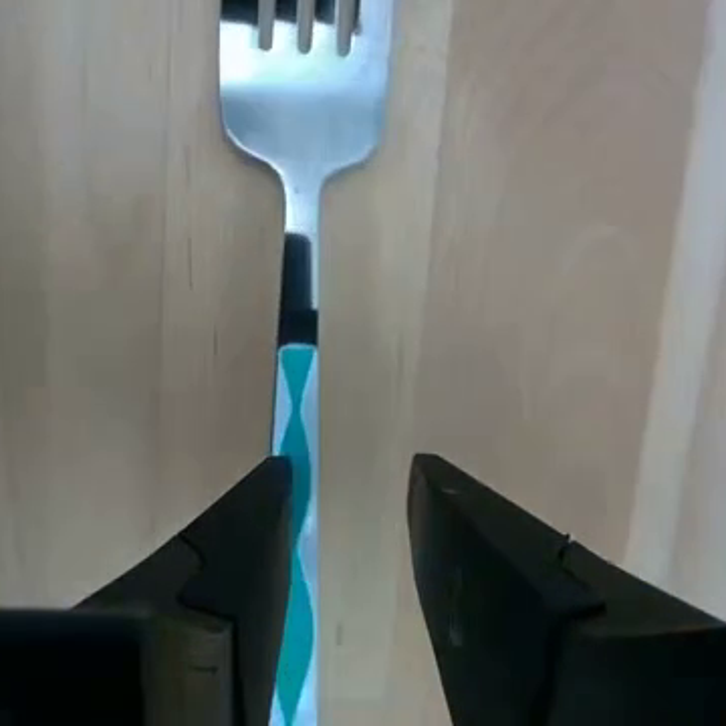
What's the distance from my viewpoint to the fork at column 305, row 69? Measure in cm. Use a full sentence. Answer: From the lens, the fork at column 305, row 69 is about 10.3 cm away.
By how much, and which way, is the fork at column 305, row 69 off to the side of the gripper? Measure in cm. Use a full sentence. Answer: The arm's lateral step to align the jaws with the fork at column 305, row 69 is 0.8 cm left.
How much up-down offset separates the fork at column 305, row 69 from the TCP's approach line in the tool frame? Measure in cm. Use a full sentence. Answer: In the eye-in-hand camera, the up/down gap between the gripper's aim and the fork at column 305, row 69 is 6.5 cm up.
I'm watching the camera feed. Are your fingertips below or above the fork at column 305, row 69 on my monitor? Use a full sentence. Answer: In the shot, the fingertips are below the fork at column 305, row 69.
